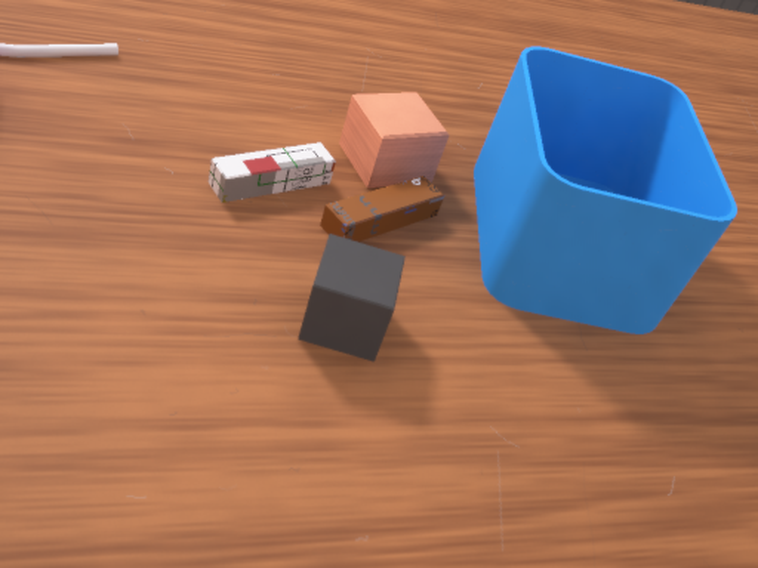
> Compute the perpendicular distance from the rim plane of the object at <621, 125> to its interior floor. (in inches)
3
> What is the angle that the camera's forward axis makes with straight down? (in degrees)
48
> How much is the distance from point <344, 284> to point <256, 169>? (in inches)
4
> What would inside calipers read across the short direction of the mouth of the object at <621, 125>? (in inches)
4
